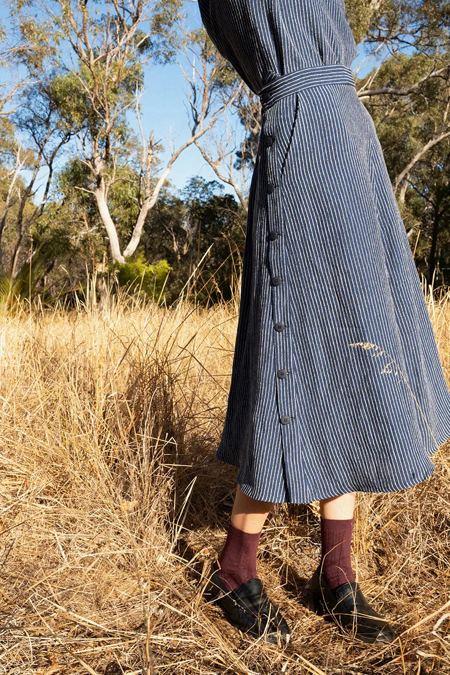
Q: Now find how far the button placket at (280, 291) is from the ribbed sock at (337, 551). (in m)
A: 0.5m
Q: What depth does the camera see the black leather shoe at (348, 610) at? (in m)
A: 1.8m
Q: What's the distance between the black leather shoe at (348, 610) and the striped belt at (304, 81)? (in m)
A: 1.1m
